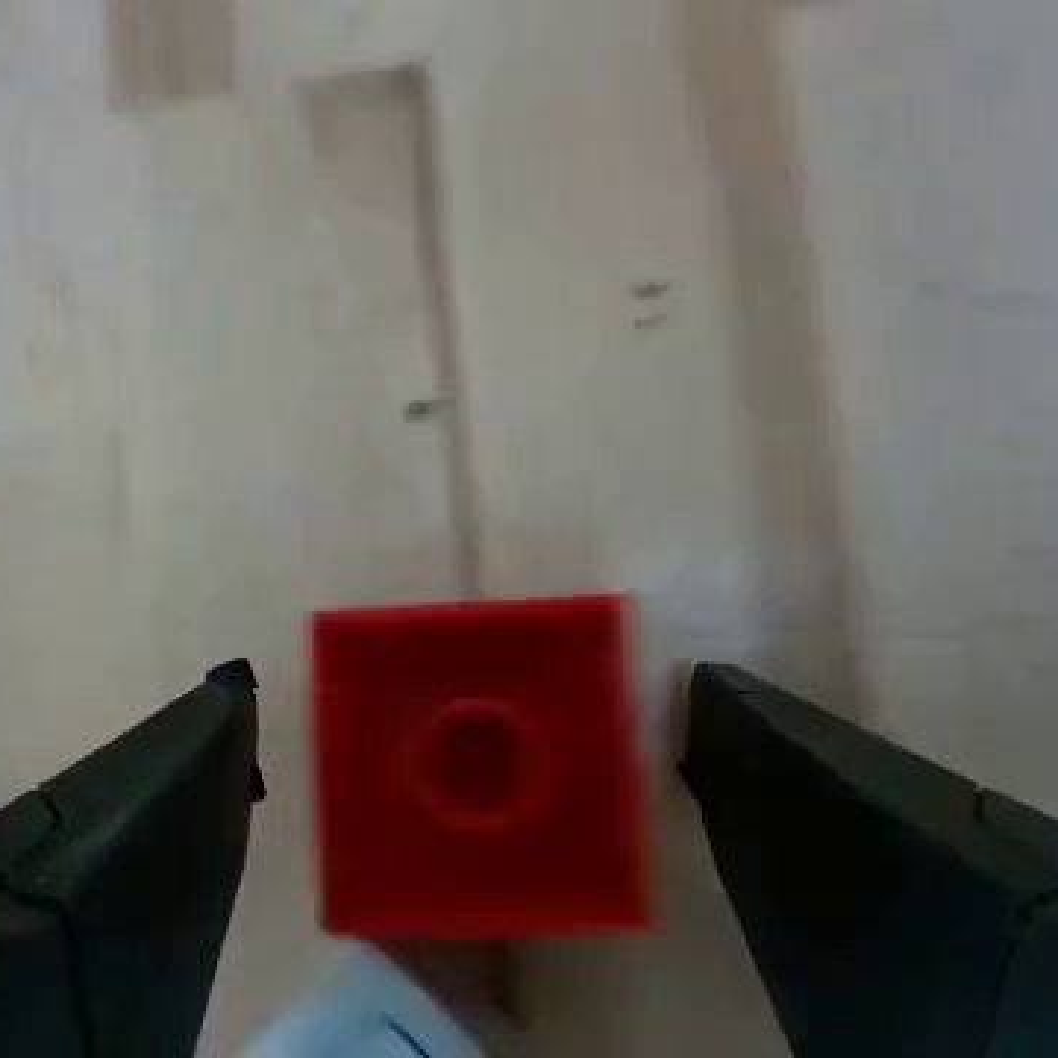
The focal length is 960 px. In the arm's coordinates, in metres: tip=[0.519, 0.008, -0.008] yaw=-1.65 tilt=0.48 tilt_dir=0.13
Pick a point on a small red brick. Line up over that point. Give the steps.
Small red brick: at (480, 768)
Where the gripper would land: (481, 703)
Error right in the picture: about 0.000 m
Error up in the picture: about -0.005 m
Picture right, in the arm's axes = (cos(yaw), sin(yaw)) = (cos(-1.65), sin(-1.65)) = (-0.079, -0.997)
Picture up, in the arm's axes = (-sin(yaw), cos(yaw)) = (0.997, -0.079)
Move = error right * picture right + error up * picture up = 0.000 * (-0.079, -0.997) + (-0.005) * (0.997, -0.079) = (-0.005, 0.000) m
Goal = tip + move = (0.519, 0.008) + (-0.005, 0.000) = (0.514, 0.008) m
Length of the move = sqrt((-0.005)^2 + 0.000^2) = 0.005 m
Lined up to begin with (within 0.02 m)? 0.005 < 0.02, so yes
